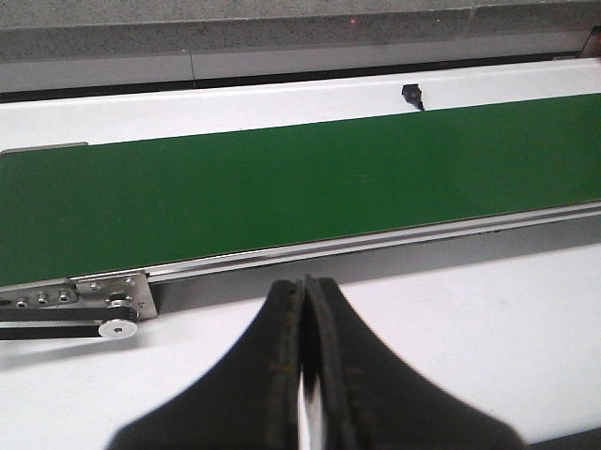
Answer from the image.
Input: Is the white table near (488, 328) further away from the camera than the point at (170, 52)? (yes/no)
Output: No.
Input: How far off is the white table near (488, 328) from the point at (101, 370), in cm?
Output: They're about 32.1 cm apart.
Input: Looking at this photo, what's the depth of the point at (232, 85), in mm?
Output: I'd estimate 636 mm.
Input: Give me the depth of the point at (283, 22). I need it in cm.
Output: It's about 57.4 cm away.
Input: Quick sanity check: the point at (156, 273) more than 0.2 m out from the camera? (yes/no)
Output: Yes.
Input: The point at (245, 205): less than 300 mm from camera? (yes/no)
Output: No.
